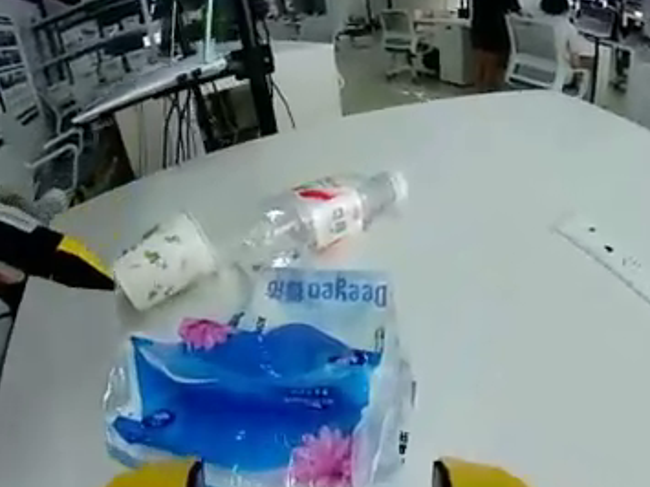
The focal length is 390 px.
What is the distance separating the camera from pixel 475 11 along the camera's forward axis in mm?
2862

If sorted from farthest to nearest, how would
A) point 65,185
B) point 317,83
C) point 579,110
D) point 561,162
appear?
point 317,83, point 65,185, point 579,110, point 561,162

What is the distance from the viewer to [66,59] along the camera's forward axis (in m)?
3.535

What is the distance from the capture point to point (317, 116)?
206.5 centimetres

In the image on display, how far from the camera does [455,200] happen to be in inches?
16.16

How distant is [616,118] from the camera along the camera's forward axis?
691mm

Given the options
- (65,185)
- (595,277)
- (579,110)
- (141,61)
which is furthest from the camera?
(141,61)

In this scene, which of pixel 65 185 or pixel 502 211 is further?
pixel 65 185

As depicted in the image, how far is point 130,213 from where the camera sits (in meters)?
0.490

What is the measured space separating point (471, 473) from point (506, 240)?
0.298 m

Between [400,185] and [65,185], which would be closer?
[400,185]

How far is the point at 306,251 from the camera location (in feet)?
1.122

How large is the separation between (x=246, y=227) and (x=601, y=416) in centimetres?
37.0

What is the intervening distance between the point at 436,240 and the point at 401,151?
226mm

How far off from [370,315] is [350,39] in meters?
5.242

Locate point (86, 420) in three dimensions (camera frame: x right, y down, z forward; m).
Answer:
(-0.176, 0.126, 0.222)

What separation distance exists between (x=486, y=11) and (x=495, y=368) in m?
3.553

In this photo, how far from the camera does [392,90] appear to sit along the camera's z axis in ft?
12.623

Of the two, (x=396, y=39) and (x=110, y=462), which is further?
(x=396, y=39)

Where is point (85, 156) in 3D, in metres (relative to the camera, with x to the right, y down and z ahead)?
(-1.333, -0.531, 1.834)

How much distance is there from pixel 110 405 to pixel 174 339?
11.9 centimetres

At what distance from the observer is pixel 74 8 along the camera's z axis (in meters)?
3.252

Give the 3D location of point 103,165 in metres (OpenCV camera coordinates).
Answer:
(-1.245, -0.477, 1.907)
